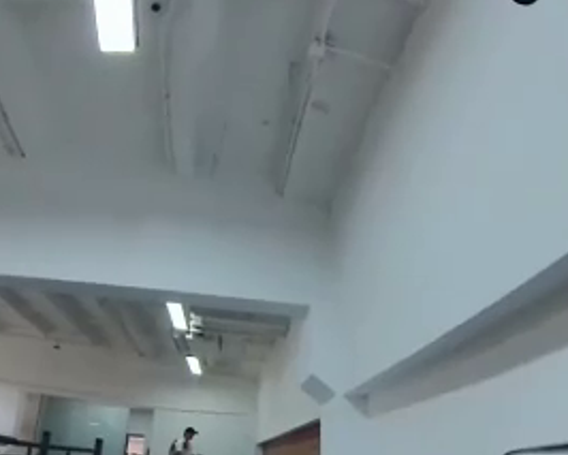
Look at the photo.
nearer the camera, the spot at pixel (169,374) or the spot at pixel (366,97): the spot at pixel (366,97)
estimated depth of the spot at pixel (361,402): 1.71 m
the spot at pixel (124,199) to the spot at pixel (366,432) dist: 2.46 m
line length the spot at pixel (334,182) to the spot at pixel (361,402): 1.71 m
